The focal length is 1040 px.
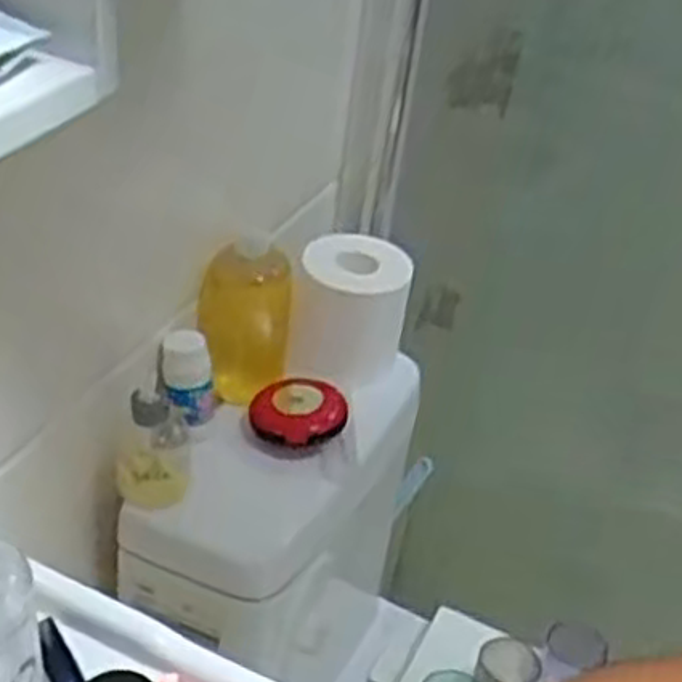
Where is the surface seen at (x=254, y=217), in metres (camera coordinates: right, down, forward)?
(-0.098, -0.134, 1.194)

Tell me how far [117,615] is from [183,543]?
13.1 cm

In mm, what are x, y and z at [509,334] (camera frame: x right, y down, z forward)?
(297, -5, 1905)

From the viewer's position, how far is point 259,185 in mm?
1168

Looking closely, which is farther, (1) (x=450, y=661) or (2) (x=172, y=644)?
(1) (x=450, y=661)

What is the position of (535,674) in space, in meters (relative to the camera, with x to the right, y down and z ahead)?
(0.193, 0.330, 1.009)

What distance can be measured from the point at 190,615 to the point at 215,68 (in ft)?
1.663

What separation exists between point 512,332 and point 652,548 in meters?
0.606

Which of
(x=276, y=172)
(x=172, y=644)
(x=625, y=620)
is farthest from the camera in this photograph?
(x=625, y=620)

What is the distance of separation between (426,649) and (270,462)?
1.182 ft

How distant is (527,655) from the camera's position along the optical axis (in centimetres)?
103.5

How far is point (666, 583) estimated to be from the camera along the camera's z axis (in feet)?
4.564

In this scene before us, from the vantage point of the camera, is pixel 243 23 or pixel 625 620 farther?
pixel 625 620

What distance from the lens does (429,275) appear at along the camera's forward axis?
65.36 inches

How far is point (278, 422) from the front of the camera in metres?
0.893

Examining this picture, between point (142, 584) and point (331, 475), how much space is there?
0.606 ft

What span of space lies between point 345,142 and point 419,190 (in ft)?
0.877

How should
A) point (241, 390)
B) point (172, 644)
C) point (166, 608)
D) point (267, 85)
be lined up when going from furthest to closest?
point (267, 85)
point (241, 390)
point (166, 608)
point (172, 644)

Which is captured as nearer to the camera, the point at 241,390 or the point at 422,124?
the point at 241,390

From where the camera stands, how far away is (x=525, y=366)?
196.4 centimetres

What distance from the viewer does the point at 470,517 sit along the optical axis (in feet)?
4.511

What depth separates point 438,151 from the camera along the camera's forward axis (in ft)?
4.506

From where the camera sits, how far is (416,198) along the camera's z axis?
142.9 cm
